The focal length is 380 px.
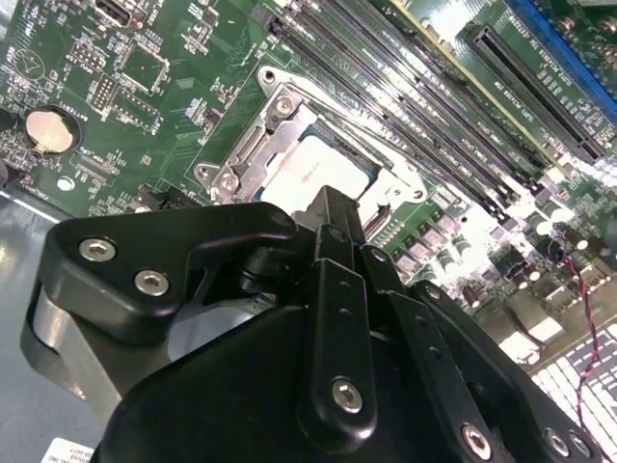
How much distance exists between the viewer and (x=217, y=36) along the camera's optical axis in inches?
6.33

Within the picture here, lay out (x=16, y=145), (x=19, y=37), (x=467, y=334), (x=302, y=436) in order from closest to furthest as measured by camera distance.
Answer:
(x=302, y=436), (x=467, y=334), (x=19, y=37), (x=16, y=145)

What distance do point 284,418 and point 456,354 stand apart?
0.06 m

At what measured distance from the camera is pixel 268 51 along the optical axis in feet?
0.54

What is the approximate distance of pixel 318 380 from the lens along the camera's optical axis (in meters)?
0.06

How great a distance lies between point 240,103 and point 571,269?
0.665ft

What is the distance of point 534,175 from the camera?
18.3 cm

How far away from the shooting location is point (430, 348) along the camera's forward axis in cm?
8.5

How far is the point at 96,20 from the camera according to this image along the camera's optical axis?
157 mm

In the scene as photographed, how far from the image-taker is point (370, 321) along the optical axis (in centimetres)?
10.5

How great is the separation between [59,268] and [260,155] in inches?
4.92

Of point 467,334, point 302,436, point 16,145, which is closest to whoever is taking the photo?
point 302,436

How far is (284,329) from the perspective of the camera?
81 mm

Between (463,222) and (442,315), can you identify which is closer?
(442,315)

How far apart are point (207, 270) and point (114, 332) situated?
29 millimetres

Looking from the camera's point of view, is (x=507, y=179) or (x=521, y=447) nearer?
(x=521, y=447)

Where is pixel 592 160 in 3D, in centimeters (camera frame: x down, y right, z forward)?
(-3.3, 13.8, 18.2)

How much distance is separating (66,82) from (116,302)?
15.0 cm

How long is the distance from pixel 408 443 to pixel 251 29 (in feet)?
0.52

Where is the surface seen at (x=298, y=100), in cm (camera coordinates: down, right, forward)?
(-5.8, -0.4, 17.1)

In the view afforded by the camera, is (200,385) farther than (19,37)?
No

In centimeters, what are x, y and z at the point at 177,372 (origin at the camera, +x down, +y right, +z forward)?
(2.3, -2.1, 6.1)

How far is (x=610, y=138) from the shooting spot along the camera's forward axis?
0.19 metres
